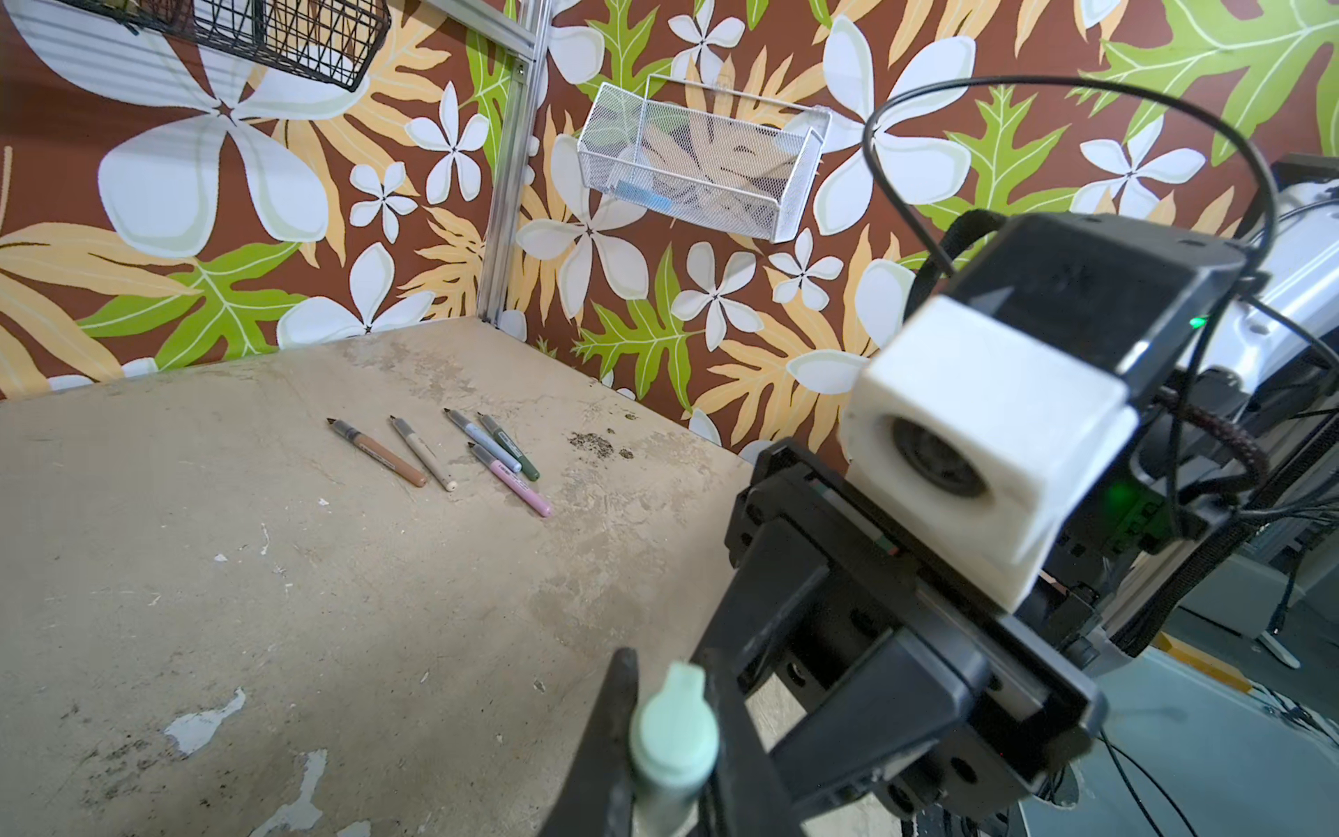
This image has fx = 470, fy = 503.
Operator: Tell me the distance from the viewpoint to the light green pen cap located at [676, 734]. Measure in meters.
Robot: 0.069
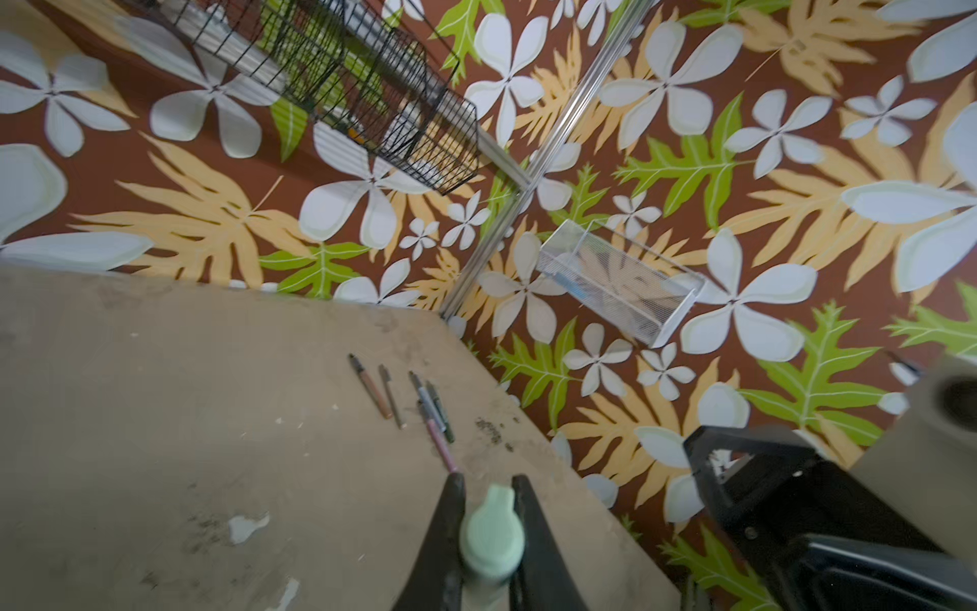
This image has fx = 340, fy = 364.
Operator: Tell me the distance from the viewpoint to the light green pen cap located at [493, 537]. Measure in meters.
Robot: 0.066
